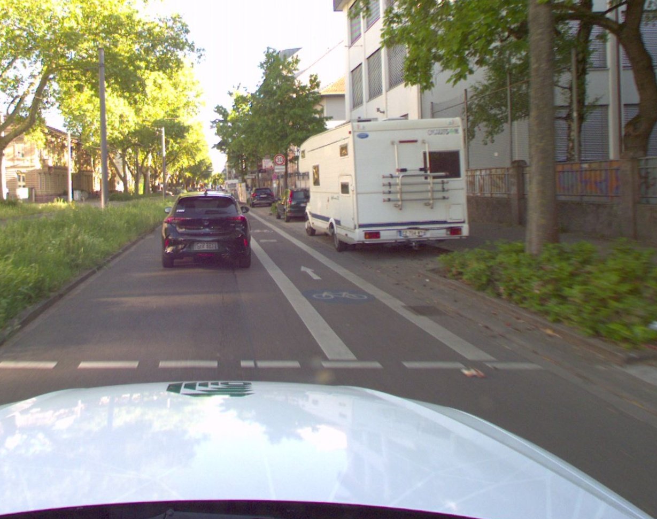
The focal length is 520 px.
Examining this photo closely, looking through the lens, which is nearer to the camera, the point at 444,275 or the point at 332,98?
the point at 444,275

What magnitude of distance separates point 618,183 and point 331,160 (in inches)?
237

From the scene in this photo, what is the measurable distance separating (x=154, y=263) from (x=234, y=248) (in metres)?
2.31

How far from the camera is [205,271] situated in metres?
9.56

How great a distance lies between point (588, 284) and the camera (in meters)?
6.37

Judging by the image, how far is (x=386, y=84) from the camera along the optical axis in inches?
989

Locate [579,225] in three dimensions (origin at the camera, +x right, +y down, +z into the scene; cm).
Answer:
(560, -90, 1401)

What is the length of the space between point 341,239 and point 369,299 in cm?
424

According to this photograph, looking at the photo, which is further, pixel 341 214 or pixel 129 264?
pixel 341 214

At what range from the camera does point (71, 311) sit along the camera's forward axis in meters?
6.28

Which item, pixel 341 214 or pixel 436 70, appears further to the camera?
pixel 436 70

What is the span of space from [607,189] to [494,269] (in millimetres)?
6971

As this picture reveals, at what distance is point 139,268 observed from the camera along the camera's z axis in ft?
32.2

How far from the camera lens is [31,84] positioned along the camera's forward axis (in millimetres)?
29944

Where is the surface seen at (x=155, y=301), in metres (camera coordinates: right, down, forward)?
(-2.45, 0.60, 7.04)

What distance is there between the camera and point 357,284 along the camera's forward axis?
9.06 m

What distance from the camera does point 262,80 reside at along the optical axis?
1133 inches

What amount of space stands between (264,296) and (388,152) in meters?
4.49

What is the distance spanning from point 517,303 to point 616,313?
993 mm

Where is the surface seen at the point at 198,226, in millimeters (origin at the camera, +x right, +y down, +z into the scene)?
(-2286, -539, 8753)

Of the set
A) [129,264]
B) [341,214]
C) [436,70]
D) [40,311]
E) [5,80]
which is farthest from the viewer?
[5,80]

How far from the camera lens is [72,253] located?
28.0ft

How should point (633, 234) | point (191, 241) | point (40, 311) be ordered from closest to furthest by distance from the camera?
point (40, 311) < point (191, 241) < point (633, 234)
